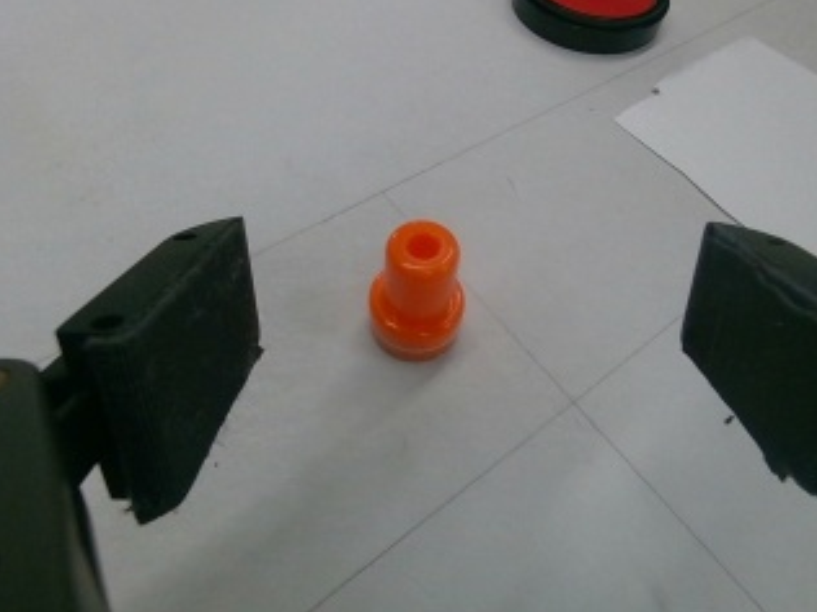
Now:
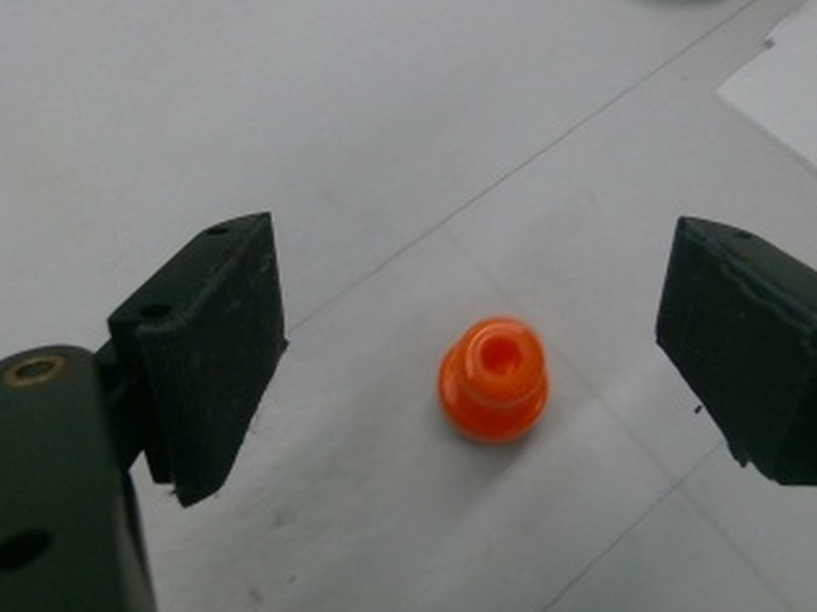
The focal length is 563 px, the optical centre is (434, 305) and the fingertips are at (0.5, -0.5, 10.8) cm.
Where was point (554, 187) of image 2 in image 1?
[481, 173]
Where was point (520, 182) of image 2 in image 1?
[453, 167]
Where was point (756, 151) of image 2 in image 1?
[645, 163]
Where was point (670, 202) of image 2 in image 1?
[576, 193]
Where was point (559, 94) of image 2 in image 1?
[489, 109]
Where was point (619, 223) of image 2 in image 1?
[534, 204]
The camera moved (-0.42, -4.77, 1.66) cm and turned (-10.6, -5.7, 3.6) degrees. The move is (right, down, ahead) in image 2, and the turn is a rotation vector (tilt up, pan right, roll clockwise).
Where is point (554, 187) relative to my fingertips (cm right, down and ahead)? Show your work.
Match in image 1: (481, 173)
Lens distortion: small
Without the rotation = (481, 173) rotated by (10.6, 5.7, -3.6) degrees = (531, 49)
Disparity in y = 49 - 187 = -138 px
Pixels from centre = 49 - 305 = -256 px
Depth = (focal length × move down - pixels from centre × move ahead) / disparity = (563 × (-4.77) - (-256) × 1.66) / (-138) = (-2685.51 - (-424.96)) / (-138) = -2260.55 / (-138) = 16.4 cm
Right of the camera = (x - centre x) × depth / focal length = (554 - 434) × 16.4 / 563 = 3.5 cm
Down from the camera = (y - centre y) × depth / focal length = (187 - 305) × 16.4 / 563 = -3.4 cm
Offset = (right, down, depth) - fingertips = (3.5, -3.4, 16.4) - (0.5, -0.5, 10.8) = (3.0, -2.9, 5.6) cm
Between the fingers? no
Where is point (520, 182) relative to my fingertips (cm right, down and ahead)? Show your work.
Match in image 1: (453, 167)
Lens distortion: small
Without the rotation = (453, 167) rotated by (10.6, 5.7, -3.6) degrees = (500, 45)
Disparity in y = 45 - 182 = -137 px
Pixels from centre = 45 - 305 = -260 px
Depth = (focal length × move down - pixels from centre × move ahead) / disparity = (563 × (-4.77) - (-260) × 1.66) / (-137) = (-2685.51 - (-431.6)) / (-137) = -2253.91 / (-137) = 16.5 cm
Right of the camera = (x - centre x) × depth / focal length = (520 - 434) × 16.5 / 563 = 2.5 cm
Down from the camera = (y - centre y) × depth / focal length = (182 - 305) × 16.5 / 563 = -3.6 cm
Offset = (right, down, depth) - fingertips = (2.5, -3.6, 16.5) - (0.5, -0.5, 10.8) = (2.0, -3.1, 5.7) cm
Between the fingers? no
